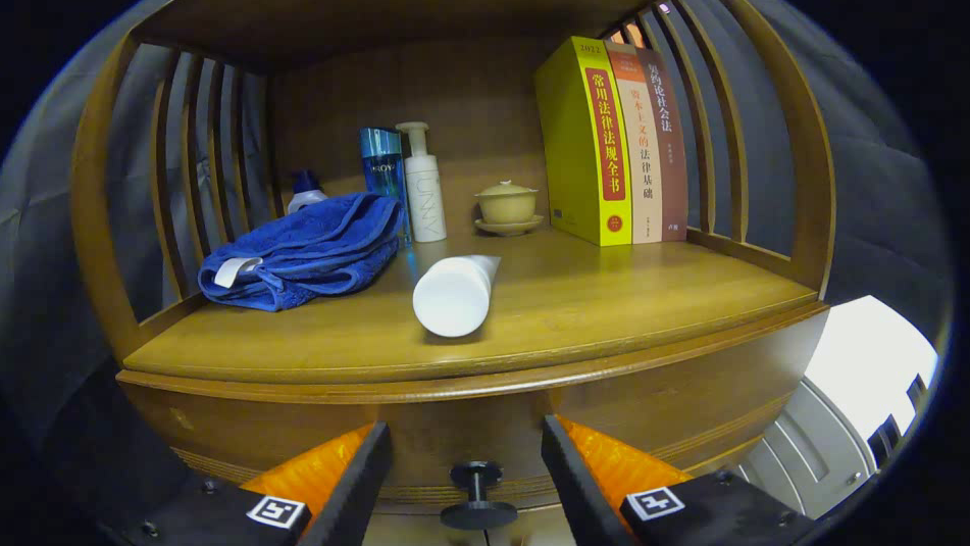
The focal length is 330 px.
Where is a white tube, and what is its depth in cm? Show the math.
Position in the image: (455, 294)
Edge pixels: (415, 285), (490, 302)
Span in the image = sqrt((490 - 415)^2 + (302 - 285)^2) = 77 px
Real span ≈ 3.9 cm
Distance from the camera = focal length * real span / span in the image = 330 * 3.9 / 77 = 16.7 cm
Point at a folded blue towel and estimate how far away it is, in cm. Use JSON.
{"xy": [307, 251], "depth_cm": 25.0}
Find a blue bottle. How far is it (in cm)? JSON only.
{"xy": [380, 167], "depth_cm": 39.3}
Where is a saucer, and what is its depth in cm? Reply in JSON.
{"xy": [508, 228], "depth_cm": 41.6}
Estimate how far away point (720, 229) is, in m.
0.288
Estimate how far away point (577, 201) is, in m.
0.377
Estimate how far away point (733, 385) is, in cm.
15.3
